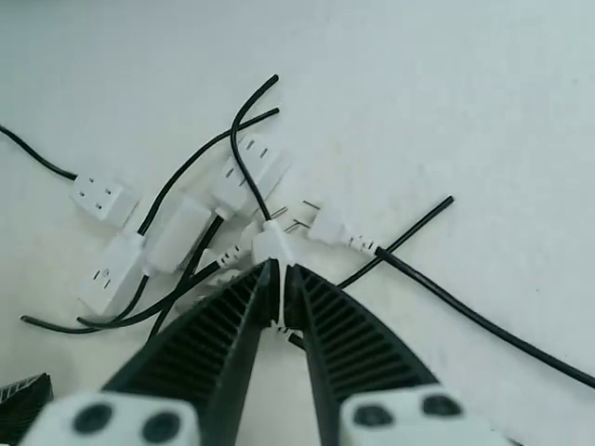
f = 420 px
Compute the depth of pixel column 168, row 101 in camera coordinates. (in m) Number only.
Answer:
0.34
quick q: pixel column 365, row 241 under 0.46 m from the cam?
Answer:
Yep
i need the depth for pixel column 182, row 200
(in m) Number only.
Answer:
0.26
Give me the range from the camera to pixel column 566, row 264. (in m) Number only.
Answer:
0.20
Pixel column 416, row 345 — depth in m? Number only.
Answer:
0.21
